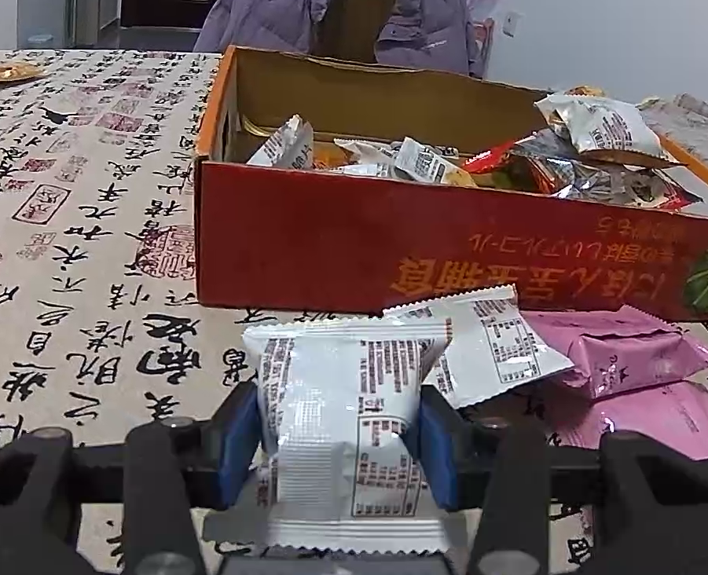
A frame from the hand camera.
<question>The tabletop near <28, 294> is how far from the camera?</question>
<answer>0.240 metres</answer>
<question>Estimate how far from the lens the white packet near <335, 405> is.</question>
<answer>0.134 metres</answer>
<question>Q: distance between the spot at pixel <246, 264> and the white packet near <335, 405>?</question>
<answer>0.127 metres</answer>
<question>the spot at pixel <564, 552> or the spot at pixel <570, 312> nearer to camera</question>
<answer>the spot at pixel <564, 552></answer>
<question>Which is closer to the camera if you compare the spot at pixel <44, 489> and the spot at pixel <327, 341>?</question>
<answer>the spot at pixel <44, 489></answer>
<question>Which of the two, the spot at pixel <423, 530> or the spot at pixel <246, 264>, is further from the camera?</question>
<answer>the spot at pixel <246, 264></answer>
<question>Tell me how far into the scene the spot at pixel <296, 383> sits, measured from the camera.</question>
<answer>0.138 metres</answer>
